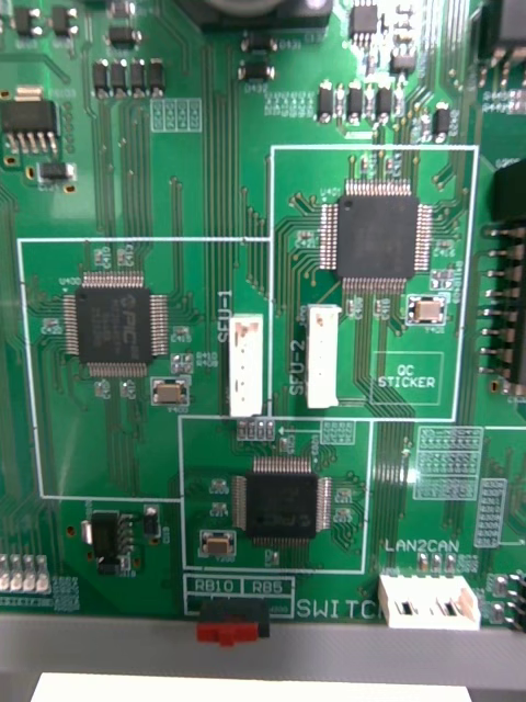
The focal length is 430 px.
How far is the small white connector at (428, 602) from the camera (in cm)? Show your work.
Physical span ≈ 1.3 cm
Edge pixels: (380, 602), (476, 603)
Span in the image = √((476 − 380)² + (603 − 602)²) = 96 px
Distance from the camera = focal length × physical span / span in the image = 430 × 1.3 / 96 = 5.8 cm
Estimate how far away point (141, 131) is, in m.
0.052
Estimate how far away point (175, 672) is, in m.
0.066
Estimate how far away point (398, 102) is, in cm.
5.0
